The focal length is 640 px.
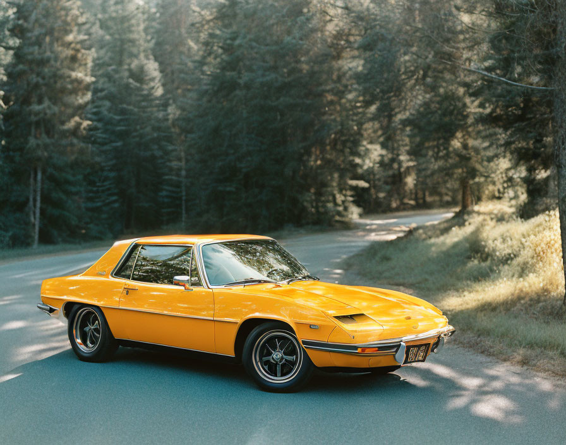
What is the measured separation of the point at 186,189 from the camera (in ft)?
186

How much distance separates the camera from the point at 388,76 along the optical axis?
989 inches

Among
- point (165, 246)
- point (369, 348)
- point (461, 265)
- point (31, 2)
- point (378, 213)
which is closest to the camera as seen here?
point (369, 348)

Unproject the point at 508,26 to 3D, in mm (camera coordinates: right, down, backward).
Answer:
(4663, -4048, -13203)

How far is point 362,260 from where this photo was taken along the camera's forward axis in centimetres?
2070

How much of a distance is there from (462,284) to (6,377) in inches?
373

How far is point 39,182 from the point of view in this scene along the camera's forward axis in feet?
130

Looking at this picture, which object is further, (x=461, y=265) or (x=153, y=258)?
(x=461, y=265)

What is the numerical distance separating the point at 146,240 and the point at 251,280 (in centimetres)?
165

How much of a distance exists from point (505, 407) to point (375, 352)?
1.25 metres

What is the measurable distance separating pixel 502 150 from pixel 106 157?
3831 centimetres

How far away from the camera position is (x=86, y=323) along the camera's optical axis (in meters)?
7.77

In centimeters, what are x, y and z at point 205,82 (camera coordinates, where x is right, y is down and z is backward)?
(-528, -954, -4350)

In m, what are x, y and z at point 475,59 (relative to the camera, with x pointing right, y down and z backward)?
(5.60, -4.72, -18.50)

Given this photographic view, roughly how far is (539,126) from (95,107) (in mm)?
44156

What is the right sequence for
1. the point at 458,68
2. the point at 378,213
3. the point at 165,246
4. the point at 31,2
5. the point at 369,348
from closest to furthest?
the point at 369,348 → the point at 165,246 → the point at 458,68 → the point at 31,2 → the point at 378,213

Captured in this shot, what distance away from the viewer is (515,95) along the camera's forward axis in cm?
1736

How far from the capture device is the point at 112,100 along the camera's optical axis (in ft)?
184

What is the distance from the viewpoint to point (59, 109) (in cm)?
3941

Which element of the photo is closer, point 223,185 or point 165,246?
point 165,246

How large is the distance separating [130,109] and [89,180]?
23.4 ft

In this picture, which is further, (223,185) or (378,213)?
(378,213)

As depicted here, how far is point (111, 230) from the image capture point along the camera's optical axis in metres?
55.0
